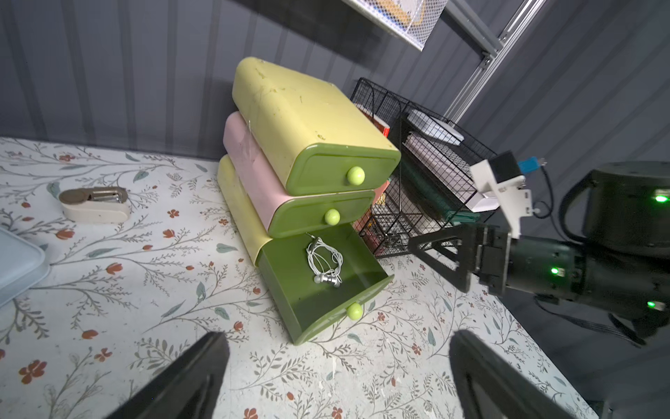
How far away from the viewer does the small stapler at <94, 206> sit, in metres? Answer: Somewhere near 0.307 metres.
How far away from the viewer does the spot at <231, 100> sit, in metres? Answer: Somewhere near 0.475 metres.
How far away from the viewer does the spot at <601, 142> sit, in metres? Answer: Somewhere near 0.530 metres.
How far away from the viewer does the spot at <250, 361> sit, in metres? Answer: Somewhere near 0.285 metres.
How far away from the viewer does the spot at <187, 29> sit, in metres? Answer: Somewhere near 0.375 metres.
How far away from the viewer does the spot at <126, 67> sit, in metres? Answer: Somewhere near 0.375 metres.
